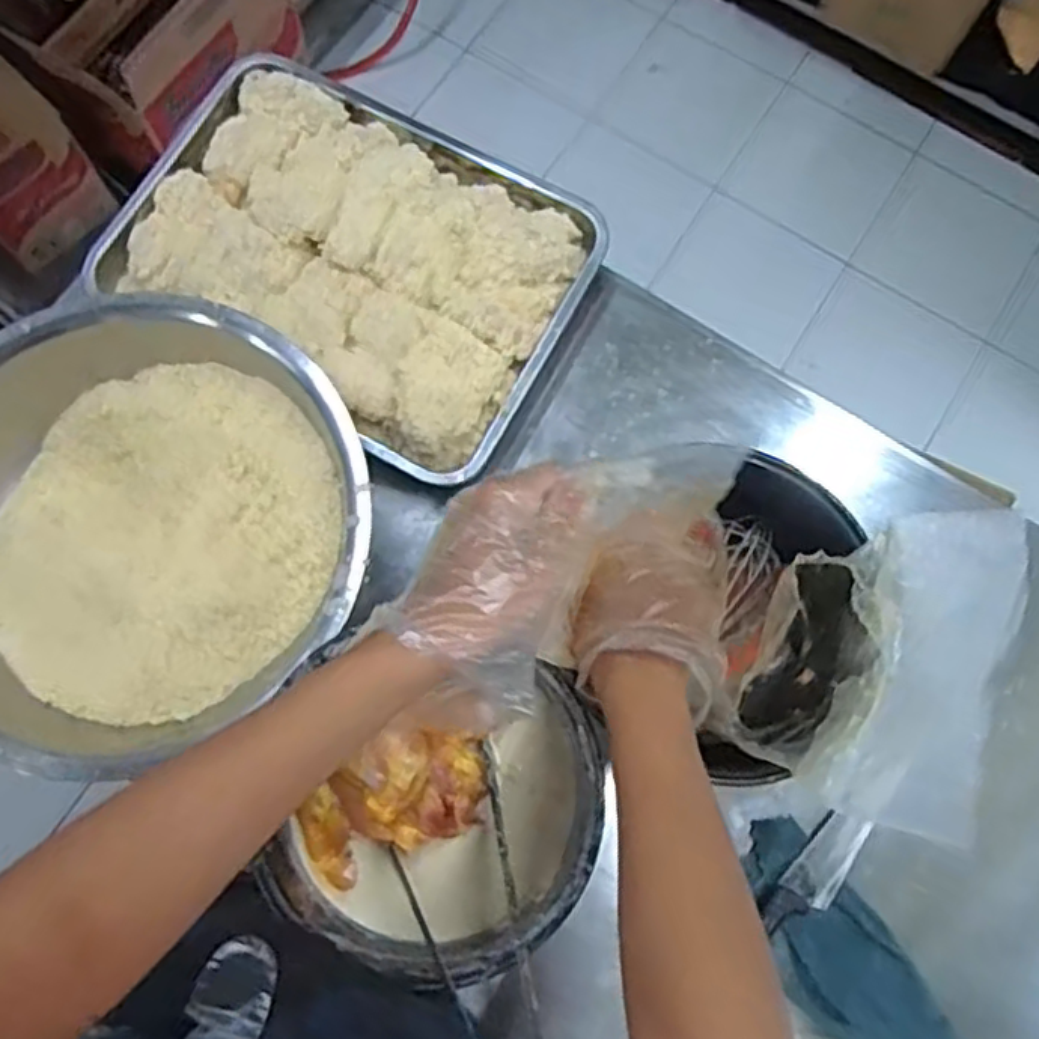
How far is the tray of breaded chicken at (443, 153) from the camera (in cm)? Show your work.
Edge pixels: (165, 148), (543, 371)
True span ≈ 37.3 cm
Apparent span = √((543 - 165)² + (371 - 148)²) = 439 px
Focal length ≈ 870 px
Distance from the camera = focal length · true span / apparent span = 870 · 37.3 / 439 = 73.9 cm
